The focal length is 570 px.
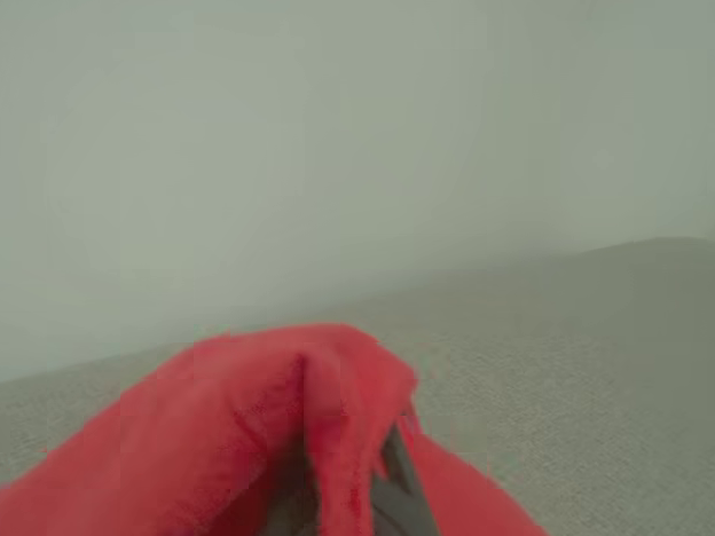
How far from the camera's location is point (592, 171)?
2.505ft

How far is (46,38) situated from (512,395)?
35.1cm

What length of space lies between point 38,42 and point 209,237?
186 mm

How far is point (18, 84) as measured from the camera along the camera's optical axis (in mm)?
366

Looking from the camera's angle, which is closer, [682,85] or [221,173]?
[221,173]

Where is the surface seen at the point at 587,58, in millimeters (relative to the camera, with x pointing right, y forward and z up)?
(258, 686, 233)

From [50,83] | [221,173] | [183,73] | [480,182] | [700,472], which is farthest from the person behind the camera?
[480,182]

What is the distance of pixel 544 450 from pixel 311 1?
0.387 metres

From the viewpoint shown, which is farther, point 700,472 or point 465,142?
point 465,142

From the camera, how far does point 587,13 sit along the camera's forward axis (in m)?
0.635

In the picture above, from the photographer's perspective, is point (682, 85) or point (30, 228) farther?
point (682, 85)

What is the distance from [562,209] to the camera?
29.83 inches

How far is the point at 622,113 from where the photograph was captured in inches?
28.94

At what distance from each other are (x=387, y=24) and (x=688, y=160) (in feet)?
1.801

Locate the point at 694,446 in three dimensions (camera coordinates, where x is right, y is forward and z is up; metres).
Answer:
(0.143, 0.233, -0.075)

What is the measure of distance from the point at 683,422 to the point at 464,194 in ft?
1.487

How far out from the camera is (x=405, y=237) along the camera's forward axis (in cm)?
64.4

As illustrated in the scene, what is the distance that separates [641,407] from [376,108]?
0.377m

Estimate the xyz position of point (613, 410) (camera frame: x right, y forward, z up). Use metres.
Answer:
(0.116, 0.251, -0.064)

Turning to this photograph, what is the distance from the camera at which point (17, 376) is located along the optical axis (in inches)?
17.17

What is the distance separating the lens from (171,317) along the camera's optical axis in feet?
1.651

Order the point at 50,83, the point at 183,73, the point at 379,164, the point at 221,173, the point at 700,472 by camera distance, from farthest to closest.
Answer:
the point at 379,164 > the point at 221,173 > the point at 183,73 > the point at 50,83 > the point at 700,472

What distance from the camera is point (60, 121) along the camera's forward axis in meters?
0.389
